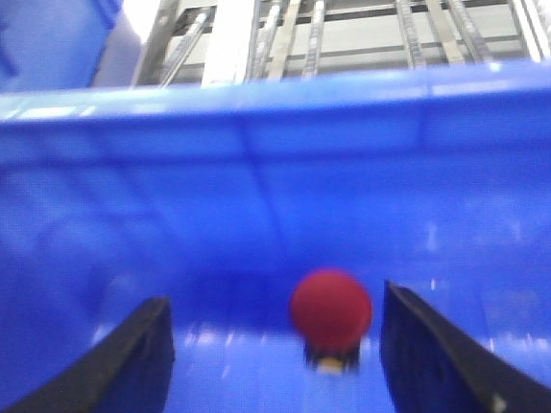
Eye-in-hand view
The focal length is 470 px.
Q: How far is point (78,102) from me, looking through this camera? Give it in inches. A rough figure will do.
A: It's roughly 8 inches from the lens.
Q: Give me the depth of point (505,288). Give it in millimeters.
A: 284 millimeters or so.
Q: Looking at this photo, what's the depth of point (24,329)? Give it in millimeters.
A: Roughly 250 millimeters from the viewpoint.
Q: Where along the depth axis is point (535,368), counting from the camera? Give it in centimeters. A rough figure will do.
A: Depth: 26 centimeters.
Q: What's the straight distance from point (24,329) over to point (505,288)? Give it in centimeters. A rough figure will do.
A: The distance is about 27 centimeters.
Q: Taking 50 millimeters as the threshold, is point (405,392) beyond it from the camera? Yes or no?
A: Yes.
